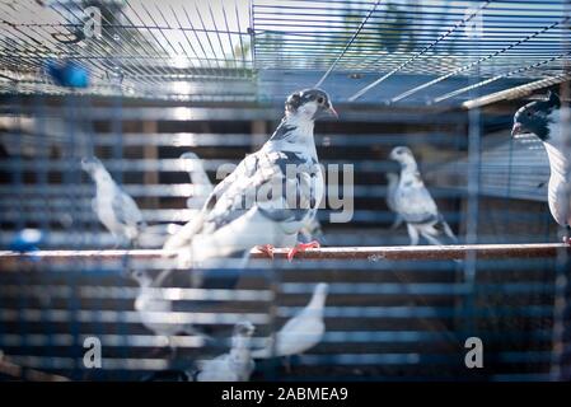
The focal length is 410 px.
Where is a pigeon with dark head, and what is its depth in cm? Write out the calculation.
Location: (263, 192)
Edge pixels: (188, 266), (332, 107)
Apparent size = sqrt((332 - 188)^2 + (266 - 107)^2) = 215 px
True size ≈ 30.0 cm
Distance = focal length * true size / apparent size = 410 * 30.0 / 215 = 57.2 cm
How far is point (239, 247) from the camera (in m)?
0.557
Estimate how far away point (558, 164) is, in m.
0.645
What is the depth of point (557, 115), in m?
0.651
